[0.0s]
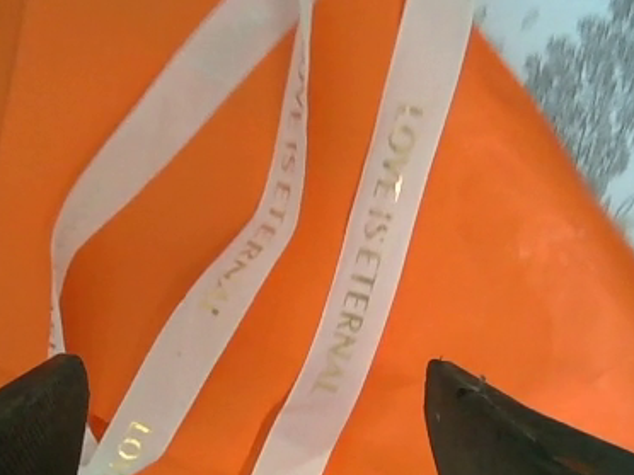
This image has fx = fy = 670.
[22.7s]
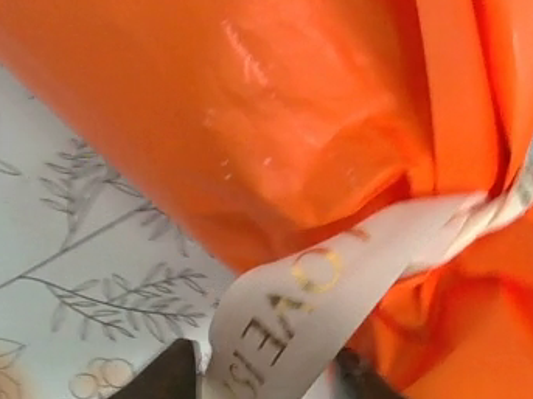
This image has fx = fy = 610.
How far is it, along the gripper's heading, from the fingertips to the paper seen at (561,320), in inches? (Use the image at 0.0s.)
For the fingertips to be even with the paper seen at (561,320), the arm must advance 2.6 inches.
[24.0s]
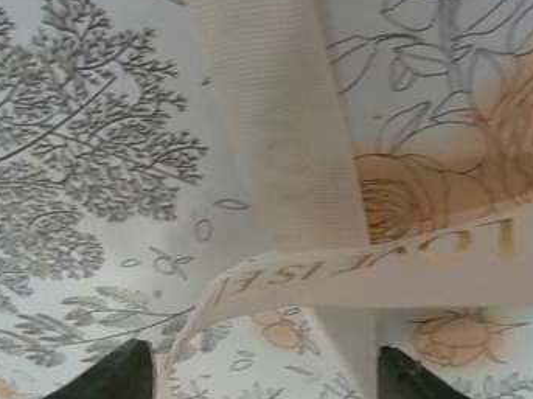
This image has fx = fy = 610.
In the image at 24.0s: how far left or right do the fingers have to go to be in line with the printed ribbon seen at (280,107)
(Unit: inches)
The lateral shift required before the jaws line up with the printed ribbon seen at (280,107) is 0.1 inches right.
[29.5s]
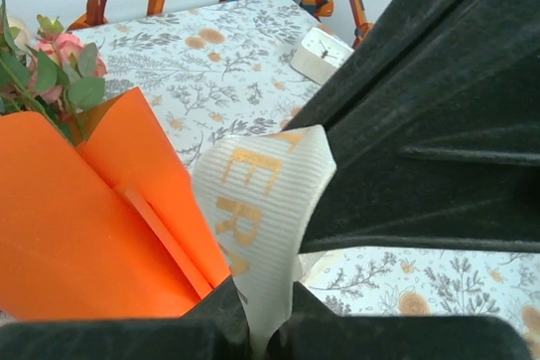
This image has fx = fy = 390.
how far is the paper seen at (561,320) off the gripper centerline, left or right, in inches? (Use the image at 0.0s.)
The horizontal offset in the image from the tool tip to the paper seen at (561,320) is 4.4 inches right.
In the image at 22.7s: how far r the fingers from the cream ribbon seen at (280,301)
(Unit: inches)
The distance from the fingertips to the cream ribbon seen at (280,301) is 1.1 inches.
